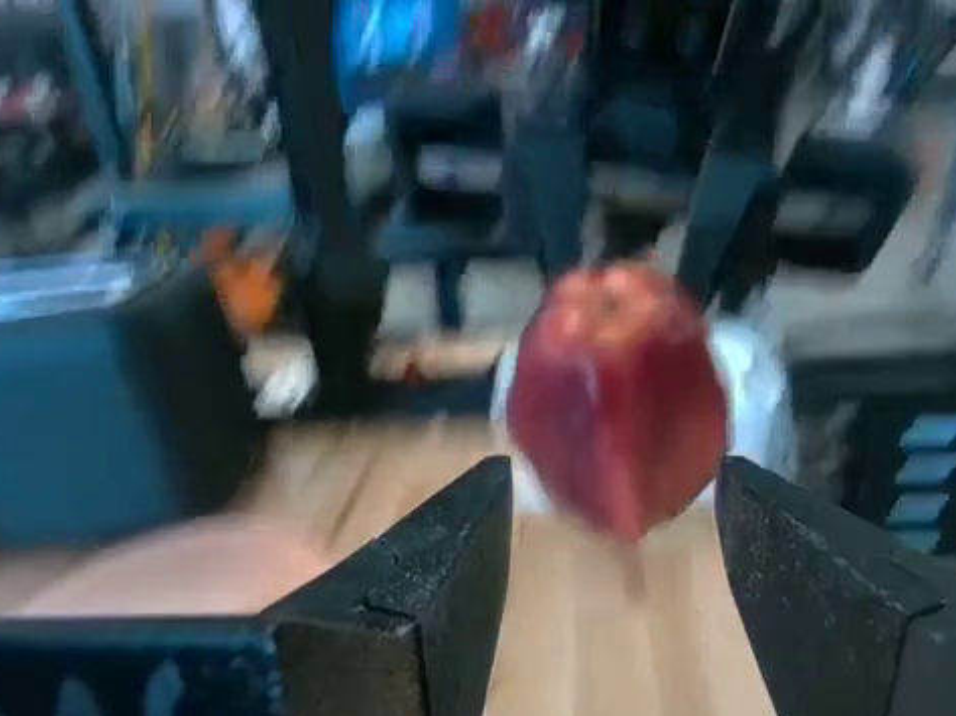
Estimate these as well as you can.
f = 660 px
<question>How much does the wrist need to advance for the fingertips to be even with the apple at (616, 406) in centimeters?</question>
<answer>4.2 centimeters more.</answer>
